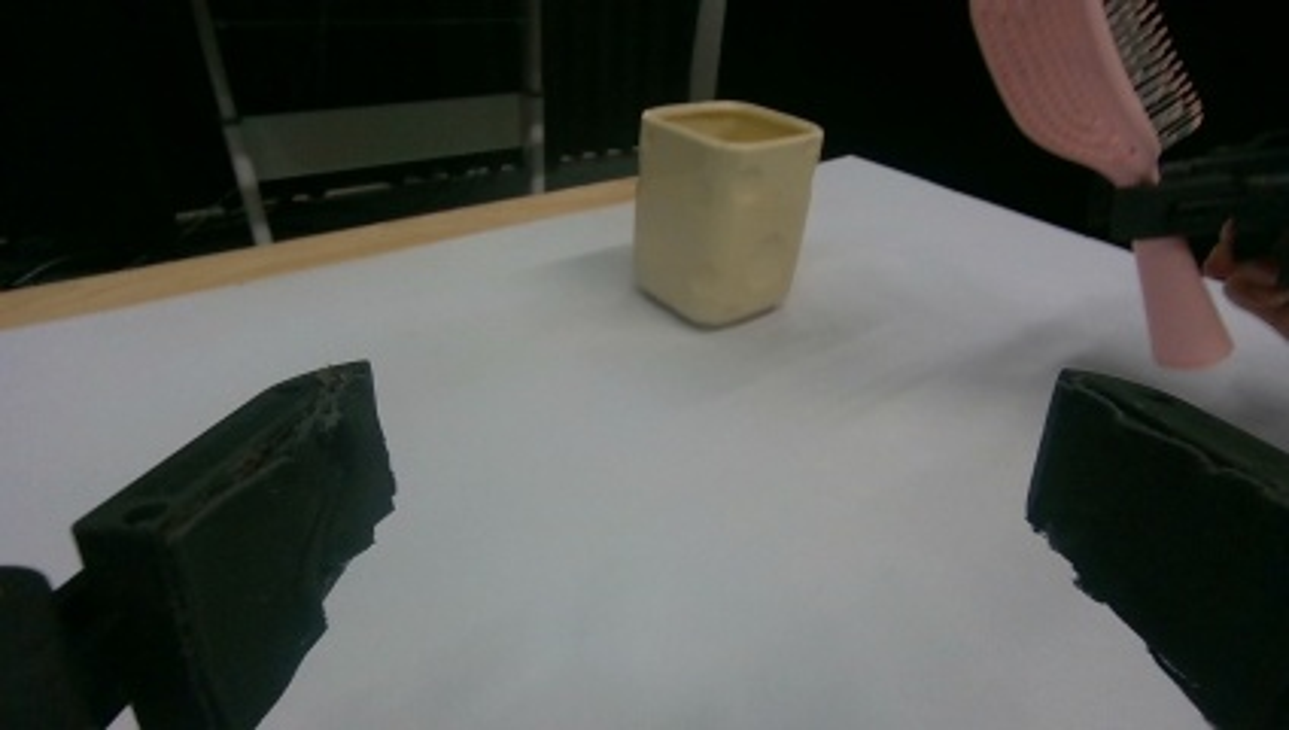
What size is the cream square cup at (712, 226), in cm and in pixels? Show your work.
True size ≈ 14.2 cm
Edges: (693, 321), (738, 100)
Apparent size = sqrt((738 - 693)^2 + (321 - 100)^2) = 226 px
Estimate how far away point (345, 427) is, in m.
0.079
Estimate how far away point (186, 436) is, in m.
0.287
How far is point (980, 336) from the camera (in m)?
0.410
